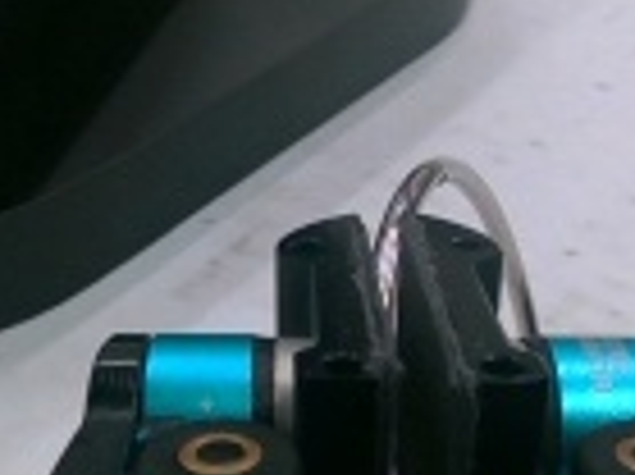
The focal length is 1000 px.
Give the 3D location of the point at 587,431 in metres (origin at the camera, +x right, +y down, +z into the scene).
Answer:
(0.021, 0.015, 0.077)

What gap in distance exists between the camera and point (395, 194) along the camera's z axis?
243 mm

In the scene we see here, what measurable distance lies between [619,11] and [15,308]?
0.769 ft

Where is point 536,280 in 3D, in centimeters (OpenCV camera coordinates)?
(5.1, 1.0, 23.4)

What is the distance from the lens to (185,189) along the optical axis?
0.230m

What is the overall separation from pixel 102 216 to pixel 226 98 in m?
0.041

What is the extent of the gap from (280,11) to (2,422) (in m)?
0.177

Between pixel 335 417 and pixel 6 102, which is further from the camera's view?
pixel 6 102

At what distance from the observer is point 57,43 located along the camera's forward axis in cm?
24.3

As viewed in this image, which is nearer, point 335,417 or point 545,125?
point 335,417

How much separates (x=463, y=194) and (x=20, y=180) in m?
0.109

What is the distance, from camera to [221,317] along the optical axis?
21.4 centimetres

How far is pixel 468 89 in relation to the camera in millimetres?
296

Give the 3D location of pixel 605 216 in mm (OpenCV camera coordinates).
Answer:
(73, -5, 255)

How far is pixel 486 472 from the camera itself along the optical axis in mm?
83

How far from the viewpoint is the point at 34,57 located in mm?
233

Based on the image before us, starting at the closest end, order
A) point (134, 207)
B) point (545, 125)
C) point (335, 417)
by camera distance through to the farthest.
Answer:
point (335, 417) < point (134, 207) < point (545, 125)

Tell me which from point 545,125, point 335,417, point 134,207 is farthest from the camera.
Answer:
point 545,125

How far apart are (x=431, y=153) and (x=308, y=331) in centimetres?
17.7

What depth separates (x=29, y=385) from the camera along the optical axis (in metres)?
0.195

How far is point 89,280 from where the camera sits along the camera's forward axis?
216 mm

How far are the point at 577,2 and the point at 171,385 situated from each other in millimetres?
292
